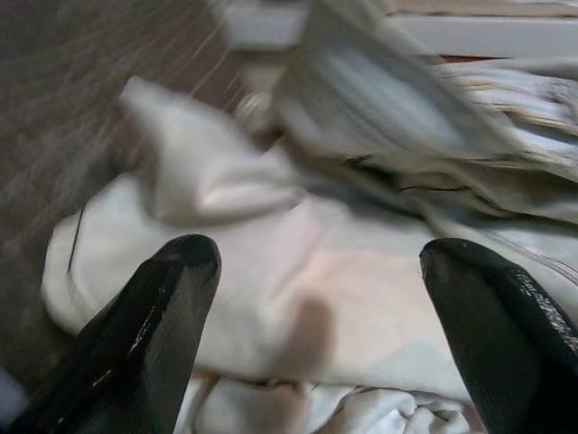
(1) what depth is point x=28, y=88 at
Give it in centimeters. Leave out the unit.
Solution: 20.2
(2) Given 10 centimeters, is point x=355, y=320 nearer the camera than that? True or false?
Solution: False
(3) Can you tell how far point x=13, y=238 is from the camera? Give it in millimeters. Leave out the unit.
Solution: 179
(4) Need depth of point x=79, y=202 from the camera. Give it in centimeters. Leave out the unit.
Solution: 20.5
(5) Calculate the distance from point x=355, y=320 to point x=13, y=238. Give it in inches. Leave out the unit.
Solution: 6.6
